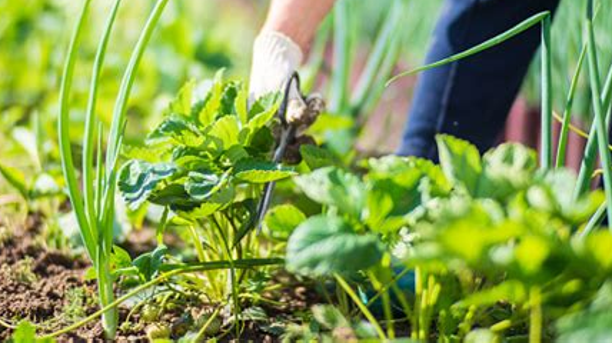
Roughly how long would you say the broad green leaf located at (x=331, y=247) is? In centimeters, please. Roughly is fine. 10
depth of the white gardening glove located at (x=276, y=77)
In centimeters, please. Roughly is fine. 165
Tell me the distance between the camera and the broad green leaf located at (x=331, y=247). In centimeters, please. Roughly is fine. 127
